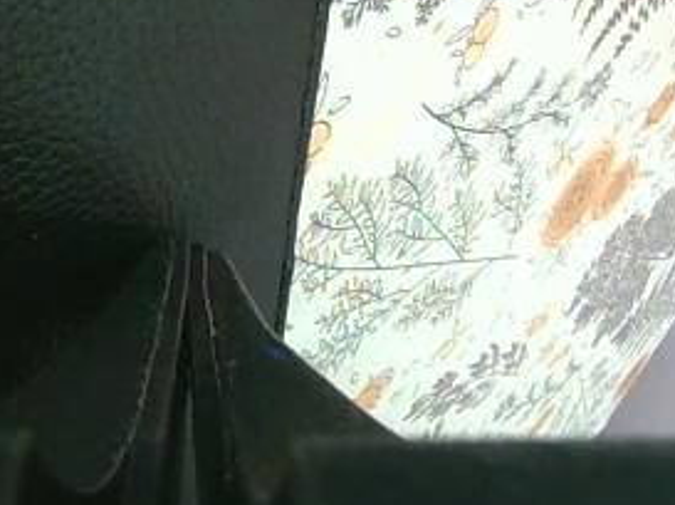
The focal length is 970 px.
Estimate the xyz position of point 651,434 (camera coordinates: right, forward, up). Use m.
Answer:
(0.226, 0.764, -0.130)

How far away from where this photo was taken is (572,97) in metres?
0.315

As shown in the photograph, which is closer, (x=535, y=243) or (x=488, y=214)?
(x=488, y=214)

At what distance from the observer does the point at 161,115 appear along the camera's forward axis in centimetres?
13.5

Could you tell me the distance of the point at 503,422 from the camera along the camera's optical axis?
1.615ft

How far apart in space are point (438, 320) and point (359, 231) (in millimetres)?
96

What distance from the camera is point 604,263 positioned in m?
0.471

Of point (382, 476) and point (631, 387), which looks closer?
point (382, 476)

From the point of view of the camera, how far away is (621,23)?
1.028 feet

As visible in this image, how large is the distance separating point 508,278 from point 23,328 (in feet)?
0.842

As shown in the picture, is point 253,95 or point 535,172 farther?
point 535,172

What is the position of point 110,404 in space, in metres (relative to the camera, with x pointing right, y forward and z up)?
(-0.020, 0.085, -0.013)

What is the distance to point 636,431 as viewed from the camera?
768mm

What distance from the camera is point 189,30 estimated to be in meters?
0.132

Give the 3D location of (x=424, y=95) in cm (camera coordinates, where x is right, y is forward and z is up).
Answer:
(2.0, 23.5, 3.8)

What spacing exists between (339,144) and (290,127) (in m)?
0.055

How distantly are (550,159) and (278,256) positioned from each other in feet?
0.561

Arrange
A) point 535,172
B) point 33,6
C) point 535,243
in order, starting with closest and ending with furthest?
point 33,6 < point 535,172 < point 535,243

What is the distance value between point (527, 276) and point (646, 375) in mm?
411

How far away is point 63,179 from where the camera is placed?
0.412 ft

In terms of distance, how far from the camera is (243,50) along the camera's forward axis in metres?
0.144

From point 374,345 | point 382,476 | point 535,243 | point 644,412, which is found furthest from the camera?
point 644,412
